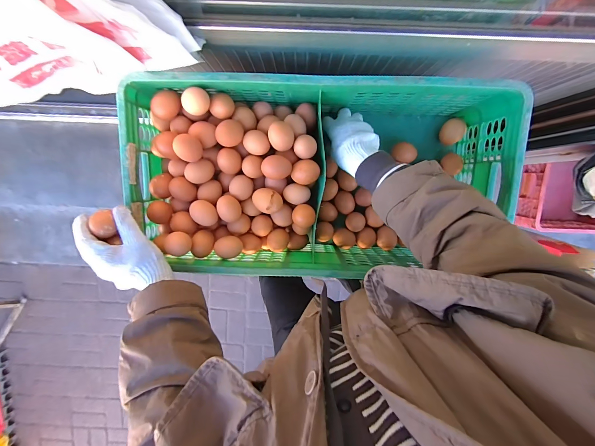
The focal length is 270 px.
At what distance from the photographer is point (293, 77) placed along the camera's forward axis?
0.415m

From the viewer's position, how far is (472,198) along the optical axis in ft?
1.119

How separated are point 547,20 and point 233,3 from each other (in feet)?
1.451

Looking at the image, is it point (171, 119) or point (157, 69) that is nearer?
point (157, 69)

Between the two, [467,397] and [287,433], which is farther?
[287,433]

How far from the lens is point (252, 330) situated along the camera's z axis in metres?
1.487

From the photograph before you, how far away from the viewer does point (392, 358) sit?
8.99 inches

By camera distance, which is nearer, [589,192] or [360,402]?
[360,402]

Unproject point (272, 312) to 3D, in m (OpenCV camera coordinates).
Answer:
(-0.075, 0.264, 0.800)

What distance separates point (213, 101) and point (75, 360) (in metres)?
1.716

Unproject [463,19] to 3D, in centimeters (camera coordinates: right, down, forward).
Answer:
(22.4, -27.5, 36.5)

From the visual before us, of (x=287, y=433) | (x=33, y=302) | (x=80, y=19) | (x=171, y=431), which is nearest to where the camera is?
(x=287, y=433)

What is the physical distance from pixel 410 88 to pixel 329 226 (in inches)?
11.79

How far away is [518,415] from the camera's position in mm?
175

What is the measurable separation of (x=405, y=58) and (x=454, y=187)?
0.273 meters

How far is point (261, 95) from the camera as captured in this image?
48.0 centimetres

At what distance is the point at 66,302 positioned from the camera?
142.3 cm

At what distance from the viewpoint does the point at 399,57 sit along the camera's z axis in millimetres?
475

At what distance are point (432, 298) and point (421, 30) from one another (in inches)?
14.93

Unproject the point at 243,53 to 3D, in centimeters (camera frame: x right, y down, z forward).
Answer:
(-9.5, -29.9, 47.7)

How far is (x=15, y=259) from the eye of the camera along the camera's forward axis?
1.353 m

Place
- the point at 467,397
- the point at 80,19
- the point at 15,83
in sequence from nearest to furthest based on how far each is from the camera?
the point at 467,397 < the point at 80,19 < the point at 15,83

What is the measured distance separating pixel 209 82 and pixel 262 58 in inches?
4.77
